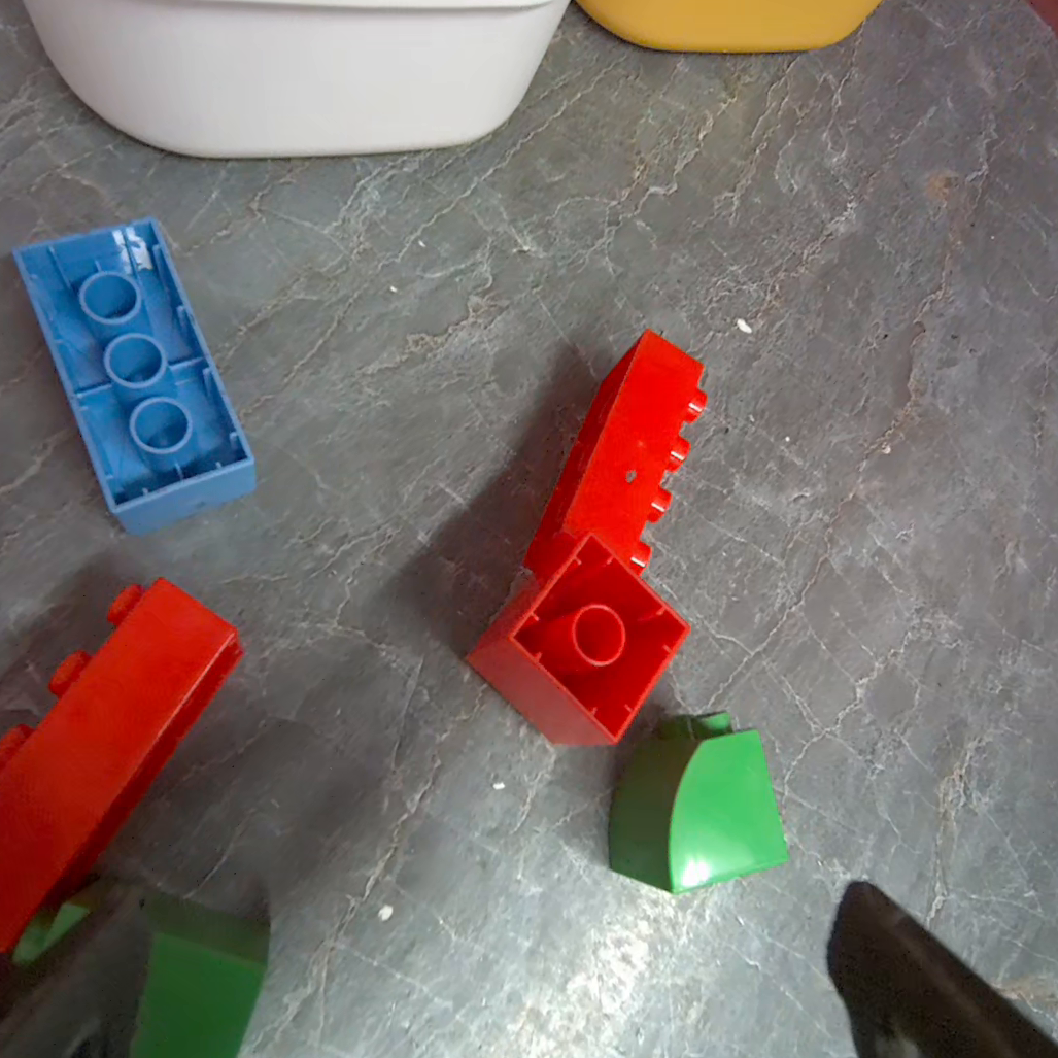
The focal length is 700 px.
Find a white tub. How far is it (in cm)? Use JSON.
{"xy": [240, 34], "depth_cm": 15.5}
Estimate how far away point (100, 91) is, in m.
0.177
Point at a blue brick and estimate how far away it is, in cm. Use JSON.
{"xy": [137, 369], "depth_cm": 16.8}
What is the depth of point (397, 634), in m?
0.183
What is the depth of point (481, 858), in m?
0.174
